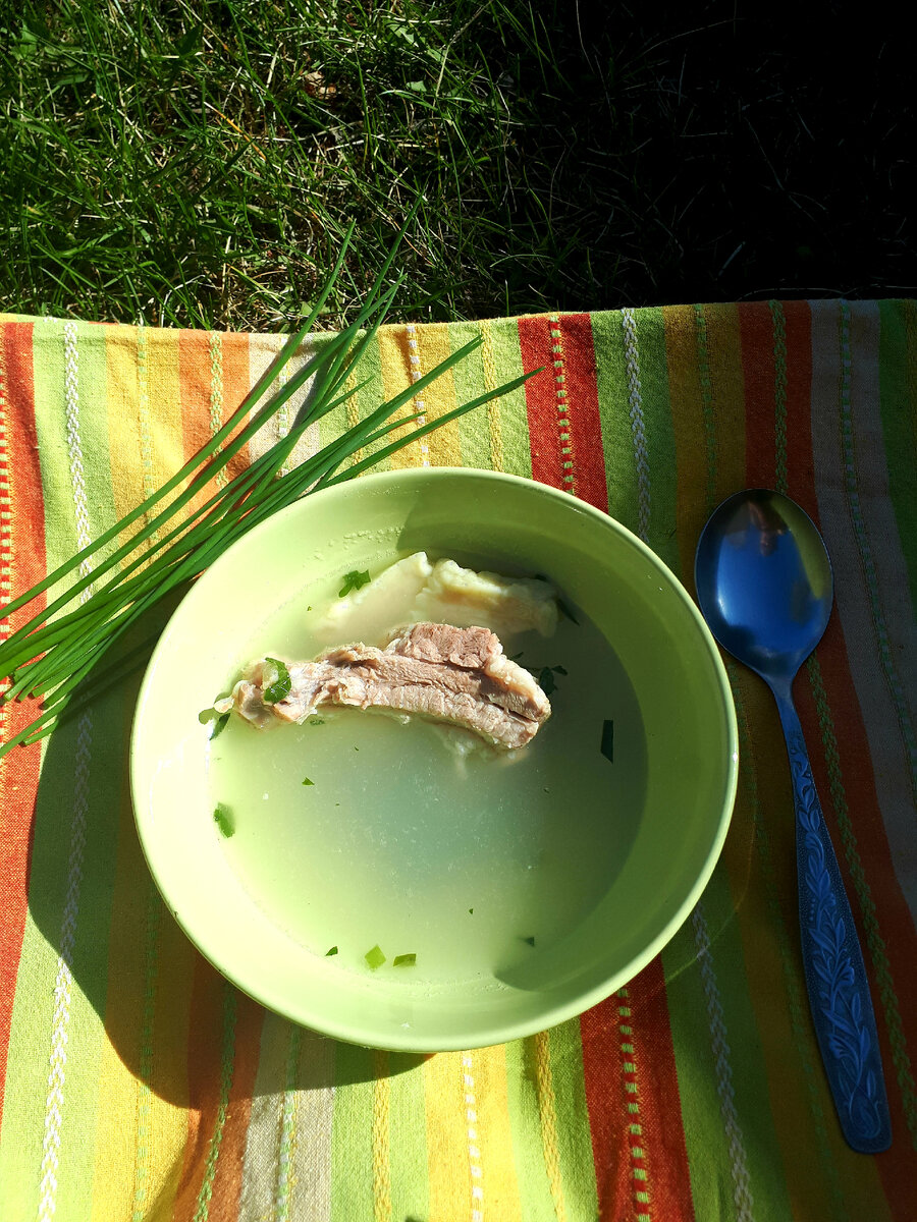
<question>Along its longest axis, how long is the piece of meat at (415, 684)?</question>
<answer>8.4 centimeters</answer>
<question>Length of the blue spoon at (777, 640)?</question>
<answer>19.1 centimeters</answer>
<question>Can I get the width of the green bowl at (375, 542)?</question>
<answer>15.6 centimeters</answer>
